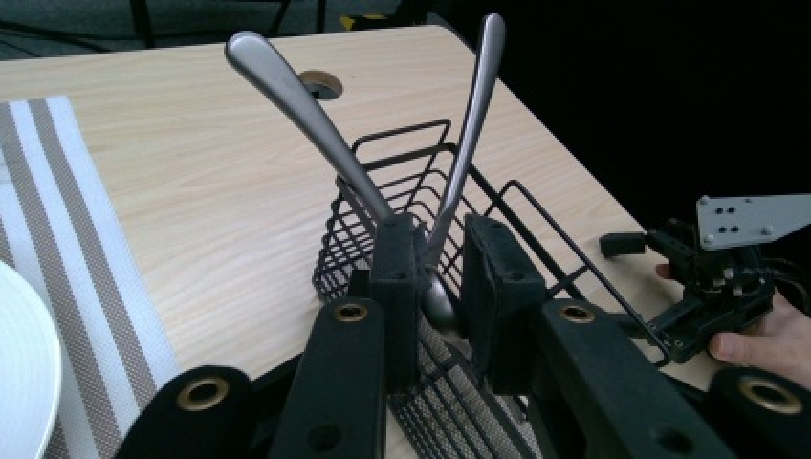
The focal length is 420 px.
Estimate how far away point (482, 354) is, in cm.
8.6
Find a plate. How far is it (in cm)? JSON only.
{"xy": [29, 335], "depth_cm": 21.1}
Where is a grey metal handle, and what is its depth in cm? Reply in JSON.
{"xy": [255, 58], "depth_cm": 16.1}
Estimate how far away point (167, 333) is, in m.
0.261
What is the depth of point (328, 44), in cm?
48.5
